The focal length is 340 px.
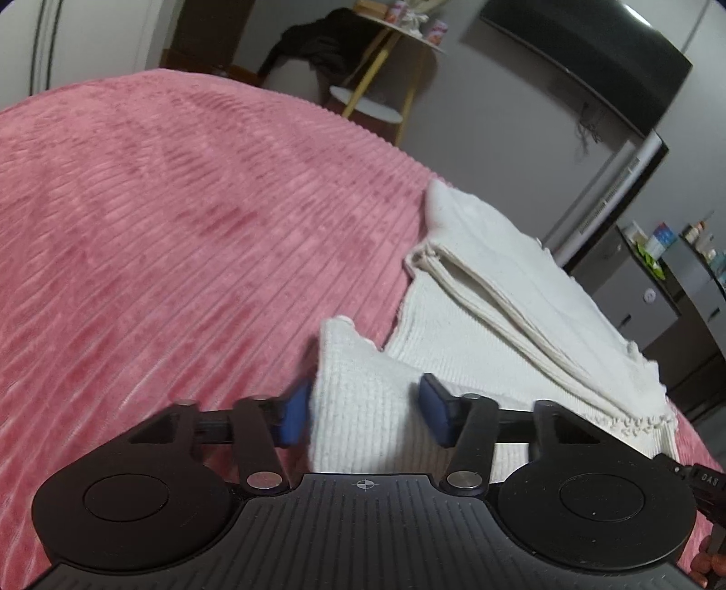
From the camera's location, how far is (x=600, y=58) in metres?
0.869

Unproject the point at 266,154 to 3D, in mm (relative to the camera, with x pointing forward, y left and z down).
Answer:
(286, 90, -136)

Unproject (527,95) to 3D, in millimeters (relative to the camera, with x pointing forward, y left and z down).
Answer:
(1209, -752, -942)

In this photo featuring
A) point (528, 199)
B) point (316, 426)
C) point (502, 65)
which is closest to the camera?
point (316, 426)

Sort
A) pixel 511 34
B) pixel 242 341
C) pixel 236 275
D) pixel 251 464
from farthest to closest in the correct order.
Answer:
pixel 511 34 → pixel 236 275 → pixel 242 341 → pixel 251 464

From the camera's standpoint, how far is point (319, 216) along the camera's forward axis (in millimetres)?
261

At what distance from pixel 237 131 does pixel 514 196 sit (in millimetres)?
1518

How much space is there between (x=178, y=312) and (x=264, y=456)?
0.121m

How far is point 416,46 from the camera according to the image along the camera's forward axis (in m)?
1.288

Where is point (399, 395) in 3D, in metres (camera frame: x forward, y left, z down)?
(0.140, -0.015, 0.040)

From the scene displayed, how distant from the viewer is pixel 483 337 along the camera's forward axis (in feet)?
0.787

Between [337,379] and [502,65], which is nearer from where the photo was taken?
[337,379]

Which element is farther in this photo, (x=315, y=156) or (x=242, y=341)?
(x=315, y=156)

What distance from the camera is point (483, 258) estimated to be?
0.895ft

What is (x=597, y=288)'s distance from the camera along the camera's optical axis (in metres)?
1.079

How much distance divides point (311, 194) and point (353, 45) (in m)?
1.476

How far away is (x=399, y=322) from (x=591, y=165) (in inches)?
61.94

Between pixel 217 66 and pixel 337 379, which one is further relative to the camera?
pixel 217 66

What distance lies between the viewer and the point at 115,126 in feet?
0.746

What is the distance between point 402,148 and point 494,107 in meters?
0.529

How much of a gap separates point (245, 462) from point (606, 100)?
1638 mm

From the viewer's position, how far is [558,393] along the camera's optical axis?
24.4cm

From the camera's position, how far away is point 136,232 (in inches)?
6.93
